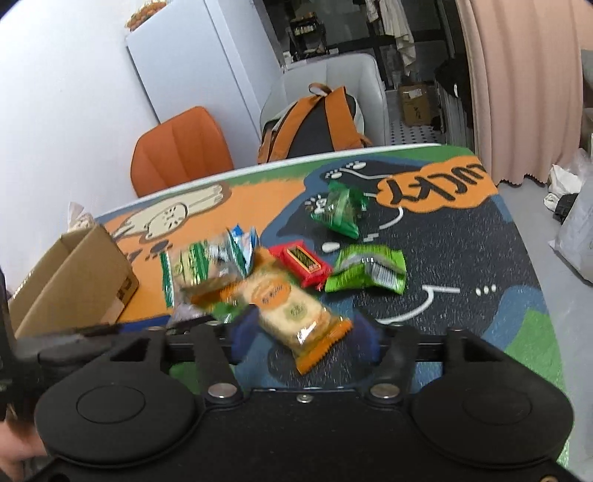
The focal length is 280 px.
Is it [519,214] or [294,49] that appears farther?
[294,49]

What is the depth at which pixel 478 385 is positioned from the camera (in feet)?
0.165

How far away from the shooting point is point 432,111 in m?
2.310

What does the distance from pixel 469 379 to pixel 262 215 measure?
0.327 meters

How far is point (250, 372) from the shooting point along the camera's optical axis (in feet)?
0.596

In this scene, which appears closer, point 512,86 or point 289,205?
point 289,205

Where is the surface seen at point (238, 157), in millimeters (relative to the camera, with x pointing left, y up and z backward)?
(295, 394, -1190)

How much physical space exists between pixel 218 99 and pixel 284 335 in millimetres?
1140

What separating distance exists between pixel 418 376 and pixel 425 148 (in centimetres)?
34.6

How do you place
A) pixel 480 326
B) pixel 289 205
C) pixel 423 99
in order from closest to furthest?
pixel 480 326
pixel 289 205
pixel 423 99

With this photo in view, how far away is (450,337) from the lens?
0.079 metres

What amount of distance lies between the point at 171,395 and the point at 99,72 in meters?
1.402

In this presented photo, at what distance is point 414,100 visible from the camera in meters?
2.258

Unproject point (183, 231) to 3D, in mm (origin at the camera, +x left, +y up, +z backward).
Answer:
(187, 21, -402)

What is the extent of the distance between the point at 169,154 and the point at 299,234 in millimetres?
1053

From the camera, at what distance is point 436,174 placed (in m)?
0.311

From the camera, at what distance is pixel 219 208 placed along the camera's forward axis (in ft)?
1.378

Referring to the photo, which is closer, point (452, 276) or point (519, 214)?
point (452, 276)

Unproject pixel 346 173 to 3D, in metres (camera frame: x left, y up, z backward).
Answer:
(-0.060, 0.100, -0.379)

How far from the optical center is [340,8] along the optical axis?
2.208 metres

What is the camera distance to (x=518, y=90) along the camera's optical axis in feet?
3.085

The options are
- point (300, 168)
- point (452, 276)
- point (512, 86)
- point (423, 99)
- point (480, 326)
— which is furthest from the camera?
point (423, 99)

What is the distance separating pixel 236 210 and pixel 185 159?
884mm
